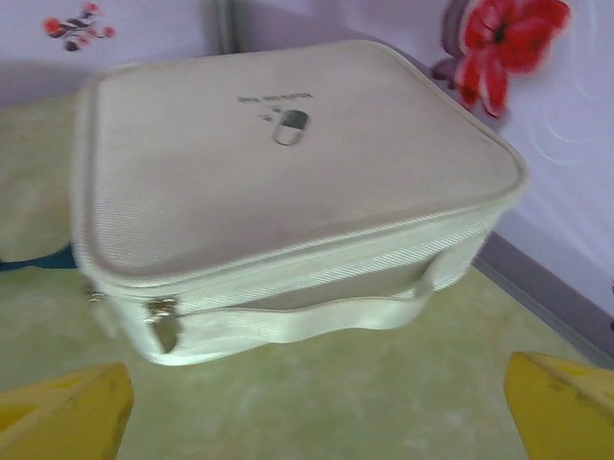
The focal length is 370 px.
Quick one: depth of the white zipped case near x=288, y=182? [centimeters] About 20.5 centimeters.
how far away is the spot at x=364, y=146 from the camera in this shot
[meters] About 0.231 meters.
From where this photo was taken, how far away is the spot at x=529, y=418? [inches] About 3.3 inches.
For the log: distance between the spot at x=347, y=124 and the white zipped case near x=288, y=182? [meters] About 0.071 meters.
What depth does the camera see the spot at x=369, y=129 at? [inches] About 9.6 inches.
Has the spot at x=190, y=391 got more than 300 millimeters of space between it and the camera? No.
